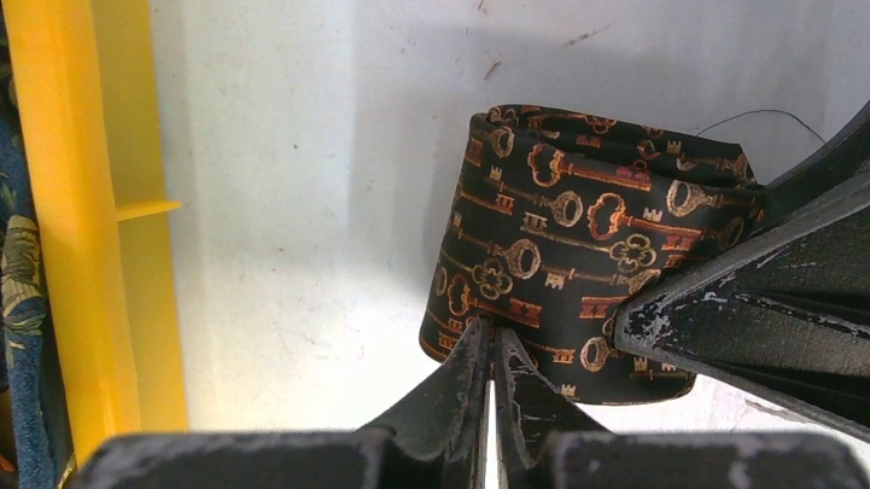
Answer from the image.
- Lateral shift needed to align the end effector with the yellow plastic tray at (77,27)?
- 9.2 cm to the left.
- How far must the jaws travel forward to reach the level of the yellow plastic tray?
- Roughly 3.7 cm.
